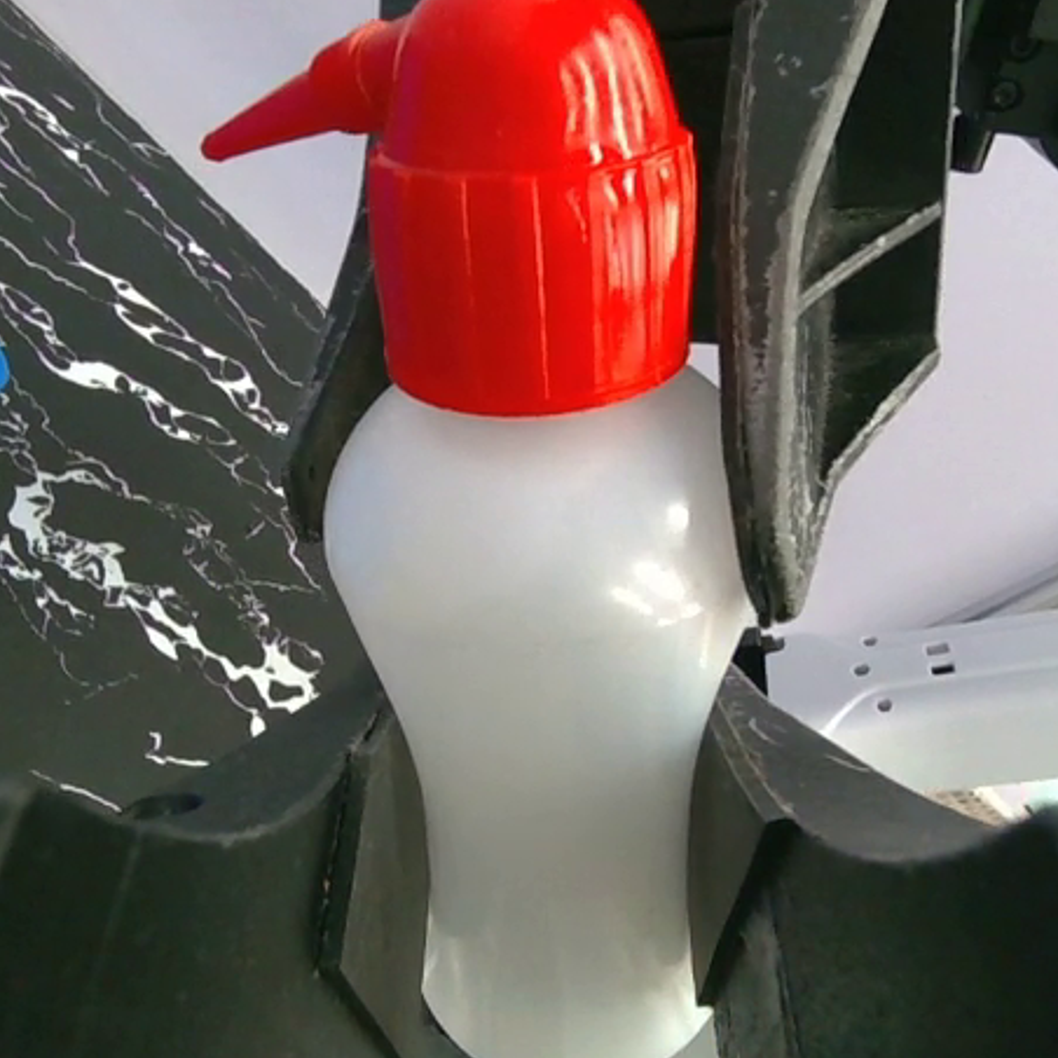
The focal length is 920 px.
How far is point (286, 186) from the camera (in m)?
0.560
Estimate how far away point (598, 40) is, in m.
0.078
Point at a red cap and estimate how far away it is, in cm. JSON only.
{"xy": [532, 167], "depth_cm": 7.8}
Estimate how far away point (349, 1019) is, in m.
0.080
